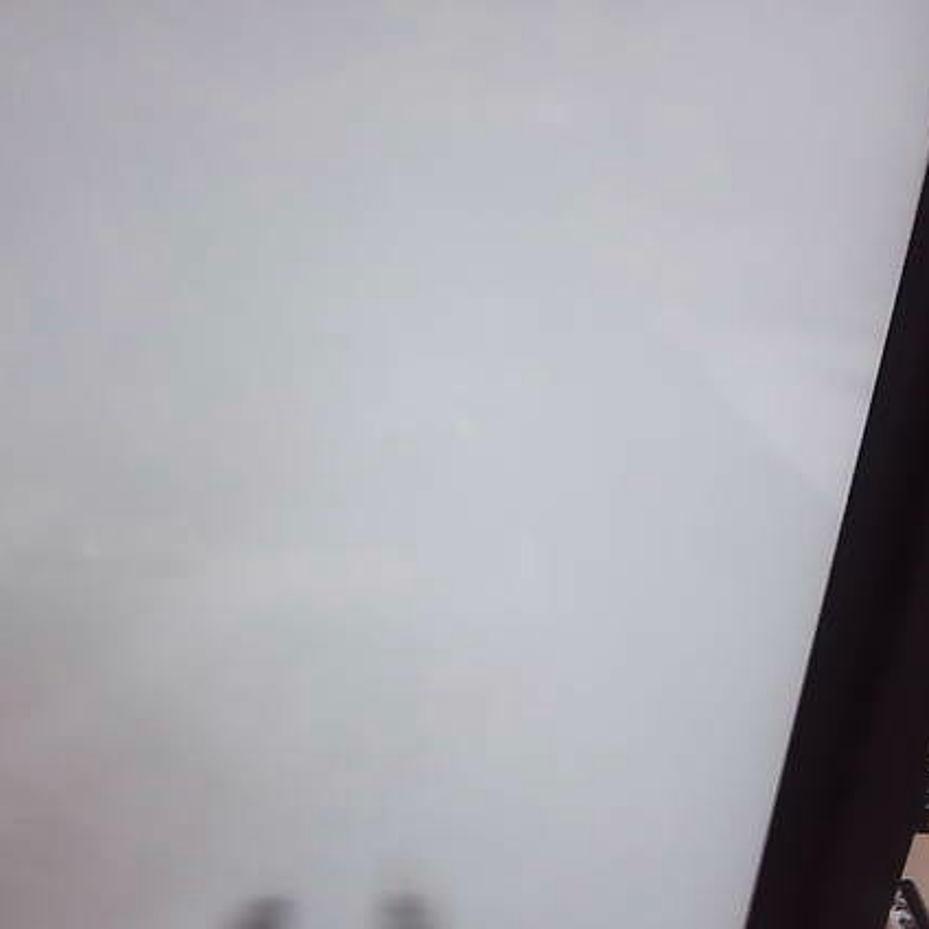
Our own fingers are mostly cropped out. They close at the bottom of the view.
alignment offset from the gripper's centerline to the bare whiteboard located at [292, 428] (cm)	3.3 left, 4.1 down
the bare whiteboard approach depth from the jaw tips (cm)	18.9
